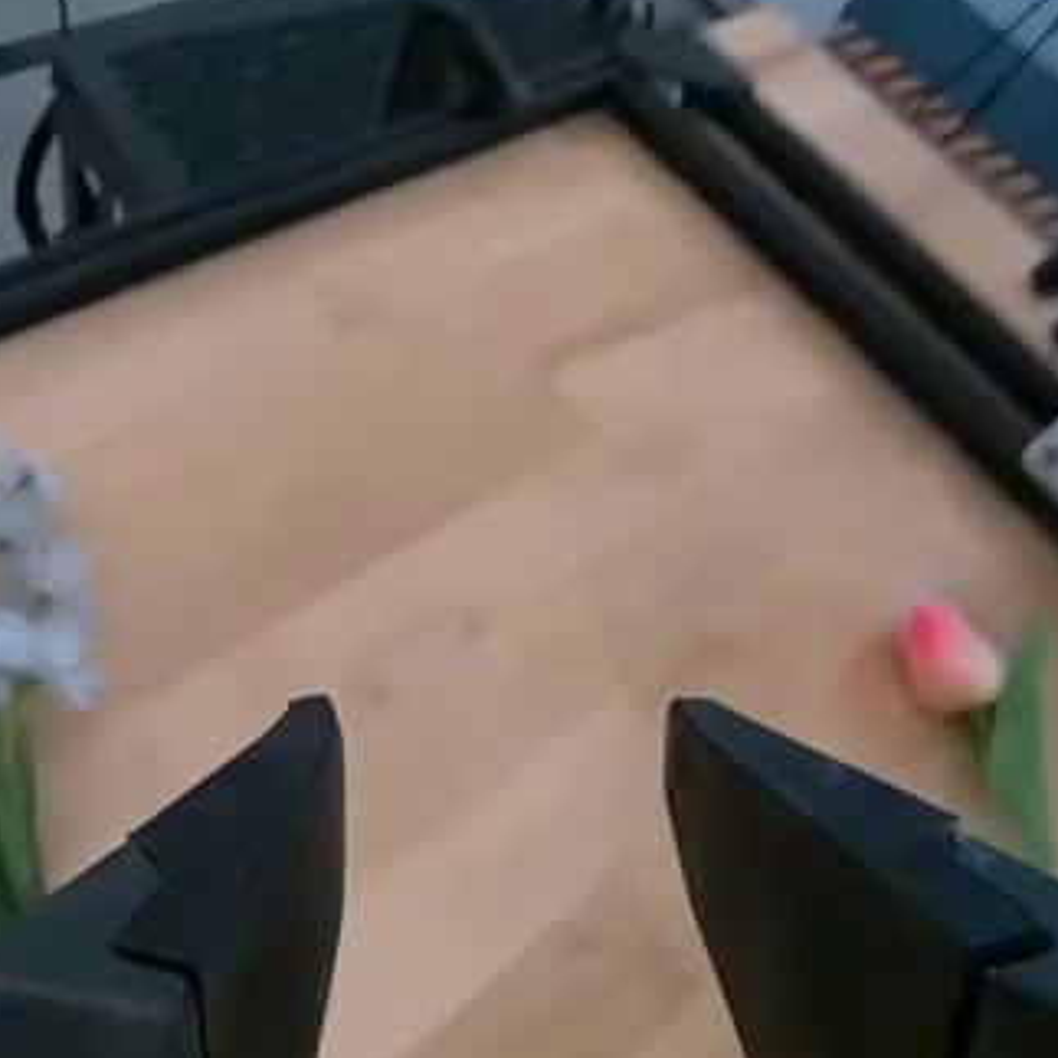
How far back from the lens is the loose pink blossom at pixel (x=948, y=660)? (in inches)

16.3

